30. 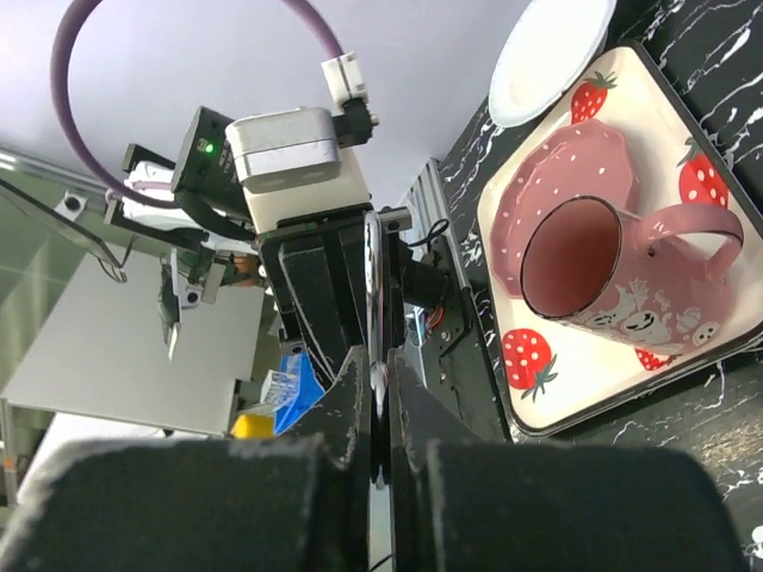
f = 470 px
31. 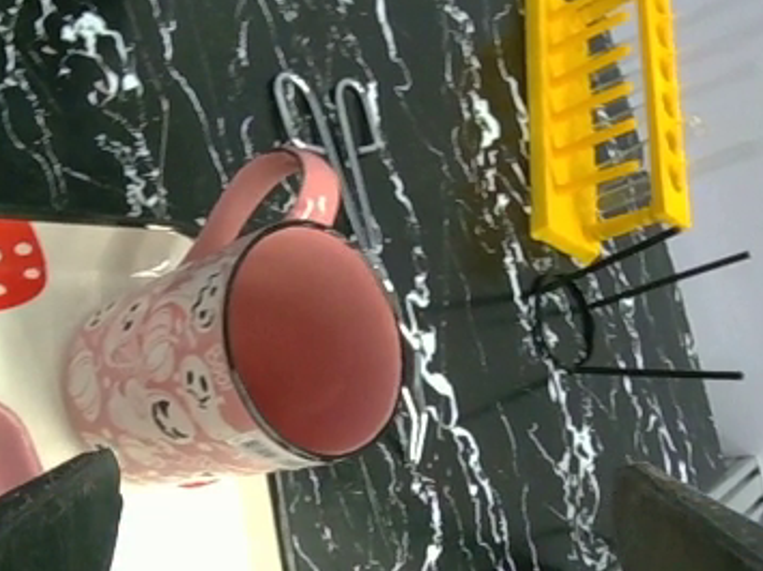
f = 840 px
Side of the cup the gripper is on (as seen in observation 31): right
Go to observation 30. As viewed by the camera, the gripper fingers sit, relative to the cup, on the left.
